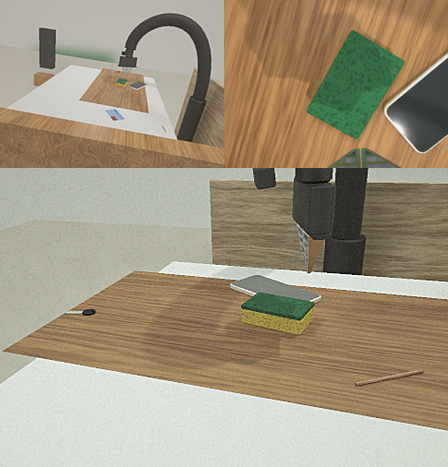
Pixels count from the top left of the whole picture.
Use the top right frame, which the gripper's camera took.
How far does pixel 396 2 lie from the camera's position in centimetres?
16.8

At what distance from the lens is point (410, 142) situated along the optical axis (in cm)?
17.5

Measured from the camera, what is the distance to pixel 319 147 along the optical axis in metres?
0.195

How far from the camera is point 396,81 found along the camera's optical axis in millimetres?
177

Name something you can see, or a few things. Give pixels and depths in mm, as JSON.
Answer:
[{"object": "sponge", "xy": [355, 84], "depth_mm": 154}]

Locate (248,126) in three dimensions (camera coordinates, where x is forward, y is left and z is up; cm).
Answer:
(20.1, 9.7, -4.7)

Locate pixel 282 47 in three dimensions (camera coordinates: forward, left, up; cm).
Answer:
(18.7, 5.5, 3.8)

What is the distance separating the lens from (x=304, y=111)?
19.2cm

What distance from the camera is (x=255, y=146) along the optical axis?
20.3cm

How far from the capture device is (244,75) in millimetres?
195

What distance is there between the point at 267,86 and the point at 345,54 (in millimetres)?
96

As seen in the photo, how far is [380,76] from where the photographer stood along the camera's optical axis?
151 mm
